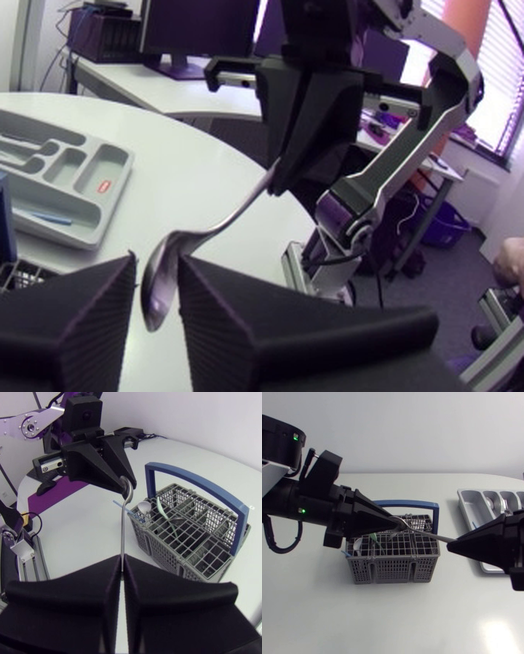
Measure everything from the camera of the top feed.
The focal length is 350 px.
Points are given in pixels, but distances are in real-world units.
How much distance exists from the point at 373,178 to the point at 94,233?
1.258 ft

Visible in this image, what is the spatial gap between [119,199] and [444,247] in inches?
114.30

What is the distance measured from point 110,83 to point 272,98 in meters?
1.07

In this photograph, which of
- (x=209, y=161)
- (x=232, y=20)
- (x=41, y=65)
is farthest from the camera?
(x=232, y=20)

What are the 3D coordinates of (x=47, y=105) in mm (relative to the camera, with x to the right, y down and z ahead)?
(-532, -230, 739)

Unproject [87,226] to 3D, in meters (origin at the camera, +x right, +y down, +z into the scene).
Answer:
(-0.247, 0.047, 0.457)

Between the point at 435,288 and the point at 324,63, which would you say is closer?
the point at 324,63

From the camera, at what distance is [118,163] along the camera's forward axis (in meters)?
0.62

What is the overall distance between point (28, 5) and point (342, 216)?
88.5cm

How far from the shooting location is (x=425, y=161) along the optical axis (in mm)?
1703

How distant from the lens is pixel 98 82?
45.70 inches

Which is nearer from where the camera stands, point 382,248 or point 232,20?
point 232,20

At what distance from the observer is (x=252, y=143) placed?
2252 mm

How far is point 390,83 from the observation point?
21.2 cm

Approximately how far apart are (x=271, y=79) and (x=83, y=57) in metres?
1.31

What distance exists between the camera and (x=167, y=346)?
357 millimetres

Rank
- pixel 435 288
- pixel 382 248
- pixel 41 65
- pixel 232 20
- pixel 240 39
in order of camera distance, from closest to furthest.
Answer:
pixel 41 65, pixel 232 20, pixel 240 39, pixel 382 248, pixel 435 288

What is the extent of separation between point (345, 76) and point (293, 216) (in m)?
0.52

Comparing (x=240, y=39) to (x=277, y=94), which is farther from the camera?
(x=240, y=39)

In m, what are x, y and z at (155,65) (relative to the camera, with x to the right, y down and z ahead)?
(-0.439, -0.565, 1.381)

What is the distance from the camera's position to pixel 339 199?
1.545 ft

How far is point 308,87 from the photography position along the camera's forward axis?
0.22 metres

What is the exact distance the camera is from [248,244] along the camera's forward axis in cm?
58.0
